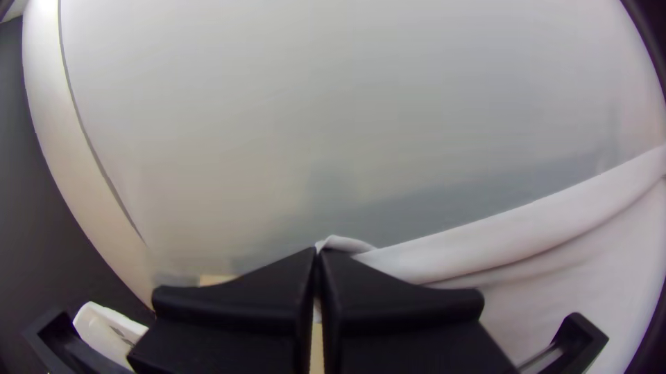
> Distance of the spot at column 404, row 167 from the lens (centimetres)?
around 33.3 centimetres
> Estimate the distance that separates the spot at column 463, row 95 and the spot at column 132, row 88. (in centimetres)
around 55.3 centimetres
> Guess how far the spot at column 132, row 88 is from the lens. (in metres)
around 0.321 metres
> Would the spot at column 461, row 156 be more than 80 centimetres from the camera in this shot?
no
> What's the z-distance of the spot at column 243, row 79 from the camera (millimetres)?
around 298 millimetres
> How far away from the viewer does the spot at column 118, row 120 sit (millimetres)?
around 360 millimetres
